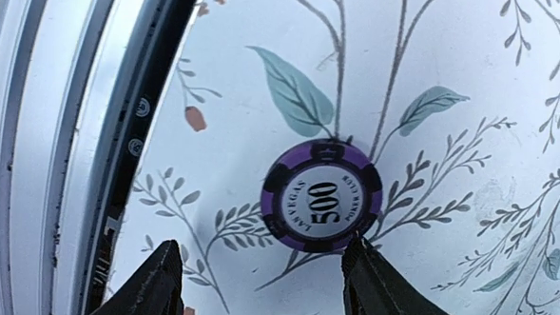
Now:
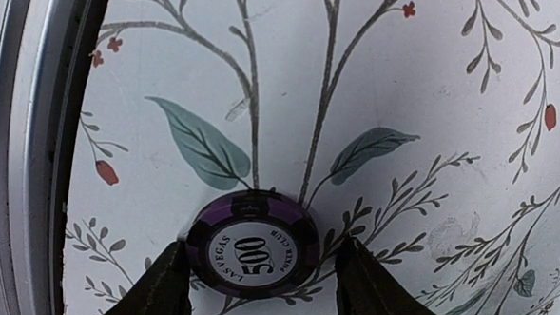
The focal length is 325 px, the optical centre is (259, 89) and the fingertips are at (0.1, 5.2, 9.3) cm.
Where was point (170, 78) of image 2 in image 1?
[270, 30]
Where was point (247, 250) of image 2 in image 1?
[319, 196]
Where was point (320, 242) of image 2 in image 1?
[385, 194]
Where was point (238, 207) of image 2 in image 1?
[317, 150]
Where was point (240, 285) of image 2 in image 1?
[306, 235]
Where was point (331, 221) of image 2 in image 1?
[396, 172]
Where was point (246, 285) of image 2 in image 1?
[312, 236]
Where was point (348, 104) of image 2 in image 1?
[415, 63]
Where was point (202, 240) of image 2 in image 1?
[279, 185]
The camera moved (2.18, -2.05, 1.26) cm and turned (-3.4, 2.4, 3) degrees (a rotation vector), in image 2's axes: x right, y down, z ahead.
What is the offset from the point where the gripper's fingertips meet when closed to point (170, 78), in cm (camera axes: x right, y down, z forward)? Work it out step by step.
Same point in image 1: (270, 30)
Lens distortion: small
With the camera's turn undone = (270, 30) rotated by (3.4, -2.4, -3) degrees = (253, 10)
Disparity in x = 253 - 170 = 83 px
Pixels from centre = 253 - 259 = -6 px
Depth = (focal length * move right - pixels from centre * move ahead) / disparity = (325 * 2.18 - (-6) * 1.26) / 83 = (708.5 - (-7.56)) / 83 = 716.06 / 83 = 8.6 cm
Right of the camera = (x - centre x) * depth / focal length = (170 - 259) * 8.6 / 325 = -2.4 cm
Down from the camera = (y - centre y) * depth / focal length = (78 - 89) * 8.6 / 325 = -0.3 cm
Offset = (right, down, depth) - fingertips = (-2.4, -0.3, 8.6) - (0.1, 5.2, 9.3) = (-2.5, -5.5, -0.7) cm
Is that point where the fingertips would close? no
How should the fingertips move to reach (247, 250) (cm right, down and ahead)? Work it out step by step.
Same point in image 1: (319, 196)
Lens distortion: too large to triangulate
Estimated depth ~ 8.6 cm
Right of the camera ~ -0.3 cm
Down from the camera ~ 4.6 cm
Offset = (right, down, depth) - fingertips = (-0.3, 4.6, 8.6) - (0.1, 5.2, 9.3) = (-0.4, -0.6, -0.7) cm
Is that point where the fingertips would close? yes
